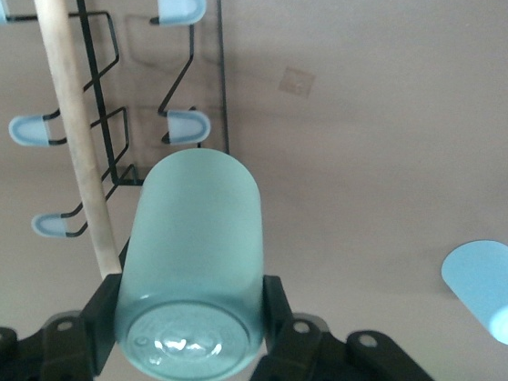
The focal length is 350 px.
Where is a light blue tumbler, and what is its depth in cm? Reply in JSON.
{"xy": [189, 322], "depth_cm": 12.1}
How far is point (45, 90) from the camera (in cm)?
36.9
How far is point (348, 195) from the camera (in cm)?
38.1
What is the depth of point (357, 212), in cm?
38.8
